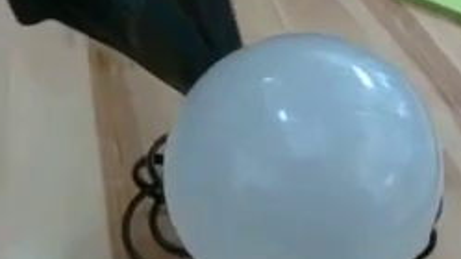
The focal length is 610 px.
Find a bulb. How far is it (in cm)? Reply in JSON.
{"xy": [302, 150], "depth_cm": 11.9}
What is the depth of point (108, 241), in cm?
27.5
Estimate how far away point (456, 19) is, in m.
0.441
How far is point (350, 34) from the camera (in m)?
0.415
